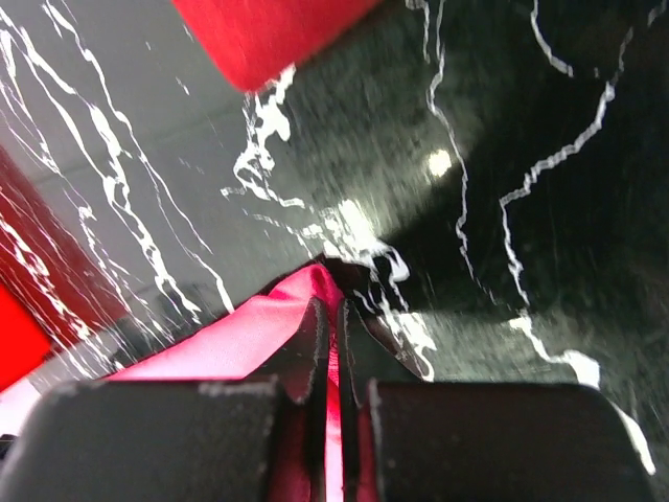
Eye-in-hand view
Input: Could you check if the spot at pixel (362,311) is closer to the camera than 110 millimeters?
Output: no
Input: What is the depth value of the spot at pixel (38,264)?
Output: 334 millimeters
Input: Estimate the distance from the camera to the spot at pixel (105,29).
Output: 145 millimeters
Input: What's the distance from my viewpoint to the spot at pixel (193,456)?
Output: 31 millimeters
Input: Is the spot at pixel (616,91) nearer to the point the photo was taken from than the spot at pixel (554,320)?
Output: yes
